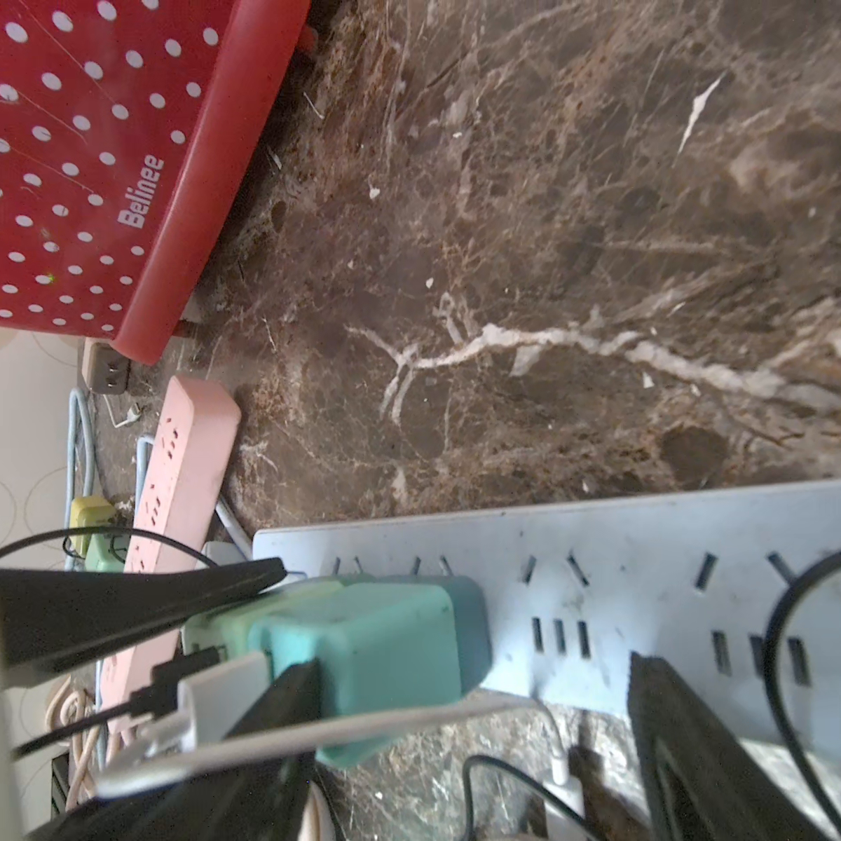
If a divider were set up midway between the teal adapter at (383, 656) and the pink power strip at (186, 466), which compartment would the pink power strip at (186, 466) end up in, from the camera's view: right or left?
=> left
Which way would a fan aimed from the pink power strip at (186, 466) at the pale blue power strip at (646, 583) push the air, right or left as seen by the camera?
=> right
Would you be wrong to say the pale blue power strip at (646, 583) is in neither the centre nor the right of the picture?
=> yes
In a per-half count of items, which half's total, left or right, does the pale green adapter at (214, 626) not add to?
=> right
